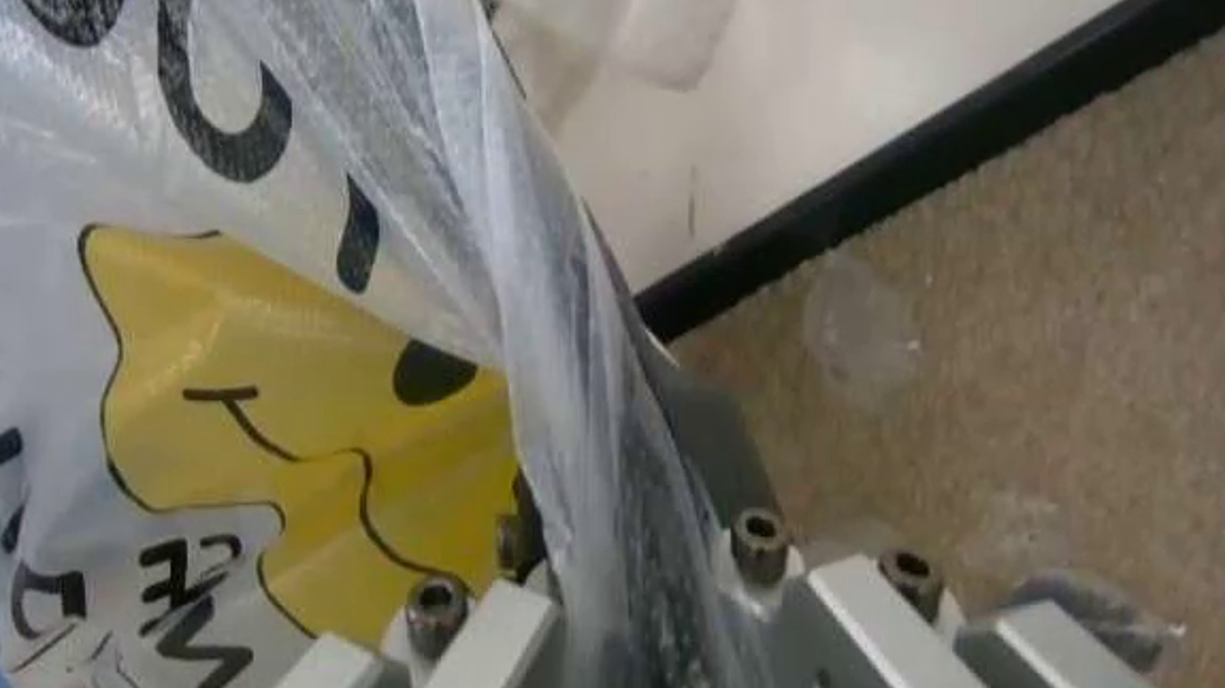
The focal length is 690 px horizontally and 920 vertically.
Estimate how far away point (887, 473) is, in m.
0.450
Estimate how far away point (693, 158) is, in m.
0.473
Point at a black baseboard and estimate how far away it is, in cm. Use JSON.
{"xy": [1162, 20], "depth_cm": 41.3}
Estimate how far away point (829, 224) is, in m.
0.508
